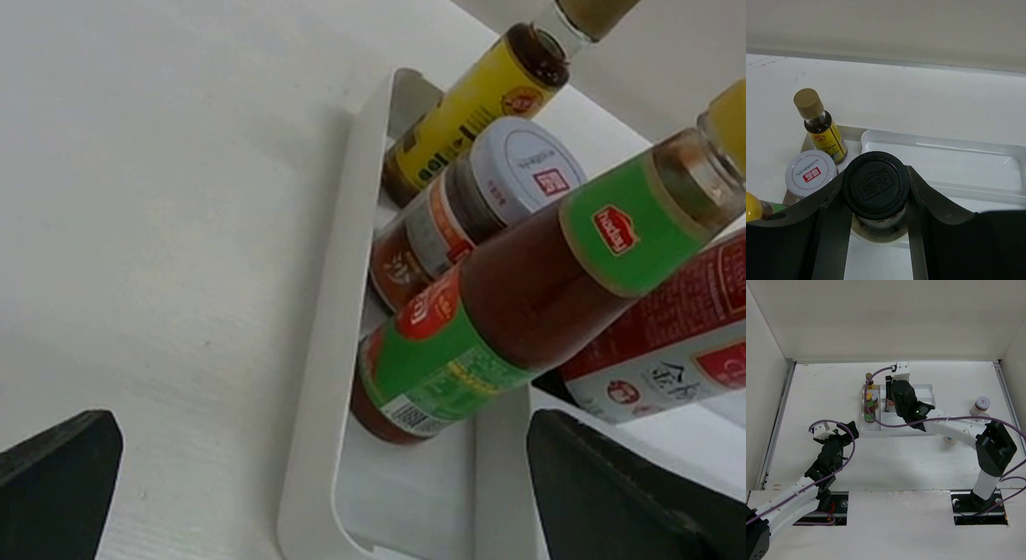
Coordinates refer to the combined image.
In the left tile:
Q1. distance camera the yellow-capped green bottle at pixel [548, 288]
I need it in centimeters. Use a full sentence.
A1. The yellow-capped green bottle at pixel [548, 288] appears at a camera distance of 24.5cm.

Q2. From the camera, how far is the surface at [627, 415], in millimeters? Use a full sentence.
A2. In camera coordinates, the surface at [627, 415] has a depth of 366mm.

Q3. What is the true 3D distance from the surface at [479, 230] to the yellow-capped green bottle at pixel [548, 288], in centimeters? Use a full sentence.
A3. The real-world distance between the surface at [479, 230] and the yellow-capped green bottle at pixel [548, 288] is approximately 7.0cm.

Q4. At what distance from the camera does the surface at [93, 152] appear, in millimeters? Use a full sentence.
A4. The distance between the lens and the surface at [93, 152] is 314mm.

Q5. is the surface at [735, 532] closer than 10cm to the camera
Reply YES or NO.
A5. YES

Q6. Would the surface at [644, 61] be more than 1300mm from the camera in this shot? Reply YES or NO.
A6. NO

